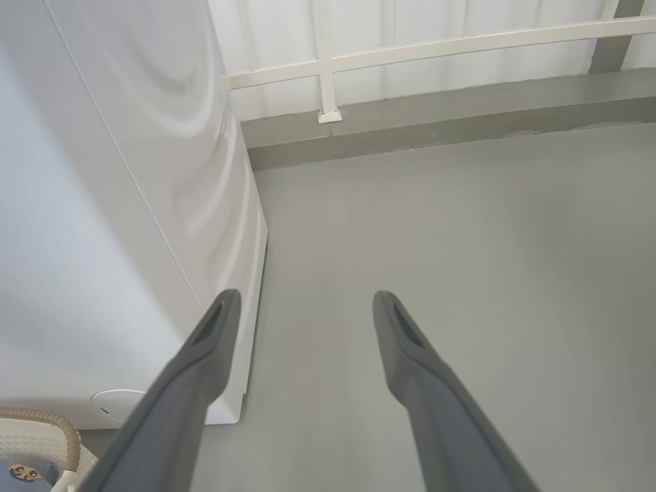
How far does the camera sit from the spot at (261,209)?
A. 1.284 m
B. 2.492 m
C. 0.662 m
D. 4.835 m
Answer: C
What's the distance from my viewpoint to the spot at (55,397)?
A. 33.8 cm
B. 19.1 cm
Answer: A
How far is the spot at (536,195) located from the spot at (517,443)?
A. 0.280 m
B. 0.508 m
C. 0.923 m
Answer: B
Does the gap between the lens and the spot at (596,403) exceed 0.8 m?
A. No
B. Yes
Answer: A
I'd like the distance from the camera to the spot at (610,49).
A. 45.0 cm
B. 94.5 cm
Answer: B
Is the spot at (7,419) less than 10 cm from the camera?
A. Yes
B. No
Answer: B
